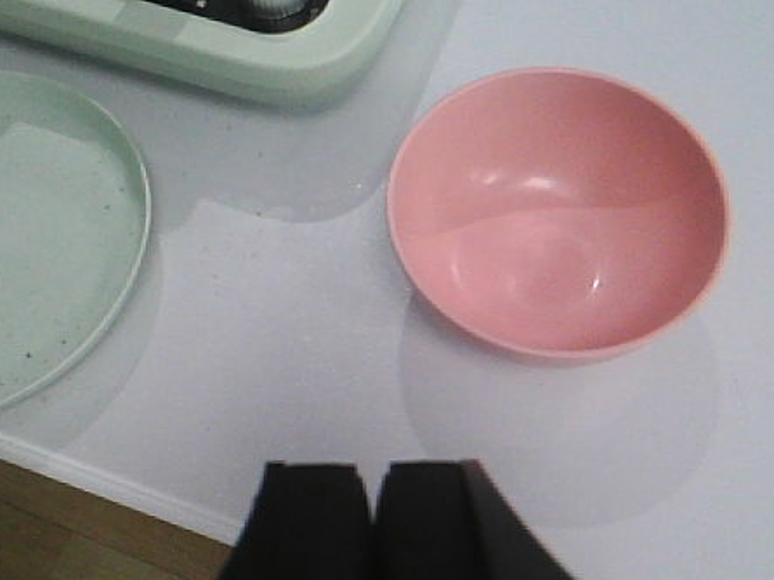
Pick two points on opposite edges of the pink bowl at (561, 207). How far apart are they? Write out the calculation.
Real size ≈ 13.4 cm
Opposite edges: (390, 176), (725, 248)
Size in the image = sqrt((725 - 390)^2 + (248 - 176)^2) = 343 px
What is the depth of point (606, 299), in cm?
36.9
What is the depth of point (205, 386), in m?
0.38
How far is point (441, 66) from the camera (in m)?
0.45
